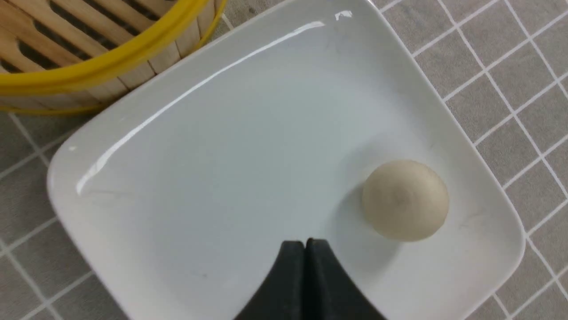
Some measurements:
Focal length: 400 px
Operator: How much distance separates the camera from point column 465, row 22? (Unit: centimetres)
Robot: 31.3 cm
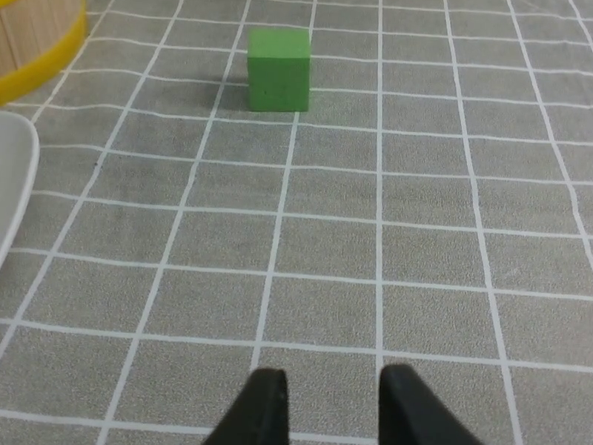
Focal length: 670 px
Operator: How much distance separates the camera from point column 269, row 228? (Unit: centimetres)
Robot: 31.7 cm
